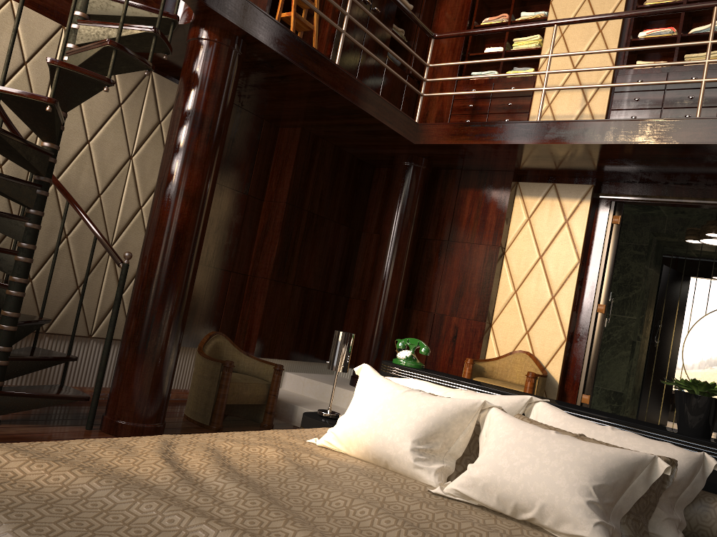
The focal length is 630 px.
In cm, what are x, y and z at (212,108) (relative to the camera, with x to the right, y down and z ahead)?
(-78, -85, 338)

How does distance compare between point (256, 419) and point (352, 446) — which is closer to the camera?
point (352, 446)

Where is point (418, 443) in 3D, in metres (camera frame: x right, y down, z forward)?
(0.18, 0.53, 1.94)

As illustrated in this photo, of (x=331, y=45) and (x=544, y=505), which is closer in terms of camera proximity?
(x=544, y=505)

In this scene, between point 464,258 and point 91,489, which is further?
point 464,258

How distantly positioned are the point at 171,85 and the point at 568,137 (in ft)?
8.72

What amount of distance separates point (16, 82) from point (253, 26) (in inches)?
52.7

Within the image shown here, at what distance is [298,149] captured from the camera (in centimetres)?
496

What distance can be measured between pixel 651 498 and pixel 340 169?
13.2ft

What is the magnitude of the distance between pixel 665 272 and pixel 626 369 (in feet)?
3.45

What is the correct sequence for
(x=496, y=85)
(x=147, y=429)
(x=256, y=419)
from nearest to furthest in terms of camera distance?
1. (x=147, y=429)
2. (x=256, y=419)
3. (x=496, y=85)

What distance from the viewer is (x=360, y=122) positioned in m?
4.54

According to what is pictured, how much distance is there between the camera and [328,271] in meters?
5.45

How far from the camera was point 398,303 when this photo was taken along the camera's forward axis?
201 inches

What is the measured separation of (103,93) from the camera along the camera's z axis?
3.86 meters

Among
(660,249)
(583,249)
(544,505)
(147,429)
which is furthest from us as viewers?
(660,249)

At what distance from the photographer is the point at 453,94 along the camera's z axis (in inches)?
187

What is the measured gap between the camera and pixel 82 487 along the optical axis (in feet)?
4.32

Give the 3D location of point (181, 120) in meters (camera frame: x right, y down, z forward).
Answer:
(-0.94, -0.79, 3.36)

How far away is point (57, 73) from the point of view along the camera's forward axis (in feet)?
8.91

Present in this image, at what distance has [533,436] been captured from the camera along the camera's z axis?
179cm

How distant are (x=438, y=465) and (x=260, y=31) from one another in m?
2.55

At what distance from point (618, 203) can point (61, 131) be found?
3813mm
